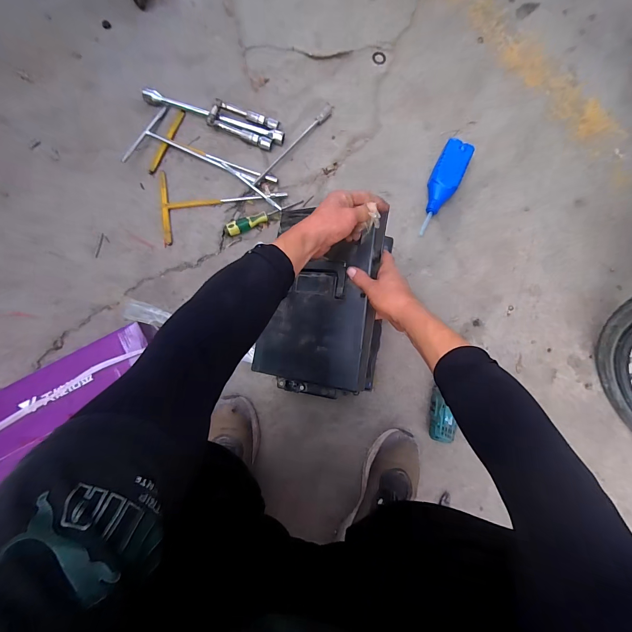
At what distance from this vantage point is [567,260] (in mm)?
737

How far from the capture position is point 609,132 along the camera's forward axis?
2.562 ft

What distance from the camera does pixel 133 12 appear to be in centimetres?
77.1

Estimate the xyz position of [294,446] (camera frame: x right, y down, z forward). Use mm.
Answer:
(-46, 278, 655)

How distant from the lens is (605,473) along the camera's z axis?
0.702 m

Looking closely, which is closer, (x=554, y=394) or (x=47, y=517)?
(x=47, y=517)

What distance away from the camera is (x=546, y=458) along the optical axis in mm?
258

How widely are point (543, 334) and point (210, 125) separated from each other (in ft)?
3.035

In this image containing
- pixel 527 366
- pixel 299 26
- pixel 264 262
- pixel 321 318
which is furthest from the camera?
pixel 299 26

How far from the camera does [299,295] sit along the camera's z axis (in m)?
0.543

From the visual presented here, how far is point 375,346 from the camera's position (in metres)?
0.564

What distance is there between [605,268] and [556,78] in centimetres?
51.6

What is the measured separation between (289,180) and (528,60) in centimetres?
71.8

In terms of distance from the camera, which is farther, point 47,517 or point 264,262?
point 264,262

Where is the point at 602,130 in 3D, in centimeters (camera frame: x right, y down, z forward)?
(73.0, -47.2, 78.4)

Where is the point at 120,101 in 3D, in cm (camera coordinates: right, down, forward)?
(-45.8, -50.3, 72.0)

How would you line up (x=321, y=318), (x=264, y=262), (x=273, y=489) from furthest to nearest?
(x=273, y=489)
(x=321, y=318)
(x=264, y=262)

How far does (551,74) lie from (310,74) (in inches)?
25.13

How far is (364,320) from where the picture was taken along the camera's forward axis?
495mm

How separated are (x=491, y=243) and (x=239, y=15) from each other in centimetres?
84.6

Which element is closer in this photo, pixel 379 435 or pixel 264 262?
pixel 264 262

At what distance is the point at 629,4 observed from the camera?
0.835m

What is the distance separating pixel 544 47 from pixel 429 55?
320 millimetres
